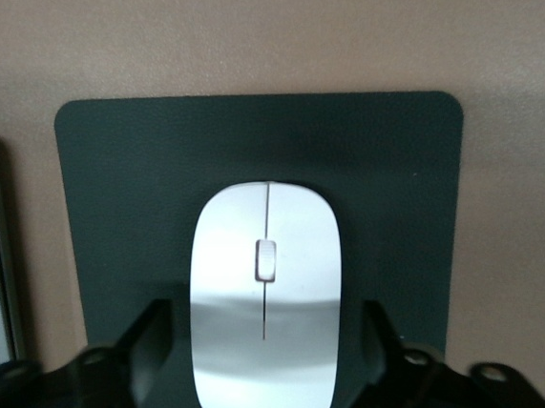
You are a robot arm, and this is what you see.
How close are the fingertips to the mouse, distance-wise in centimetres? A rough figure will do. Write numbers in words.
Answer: four centimetres
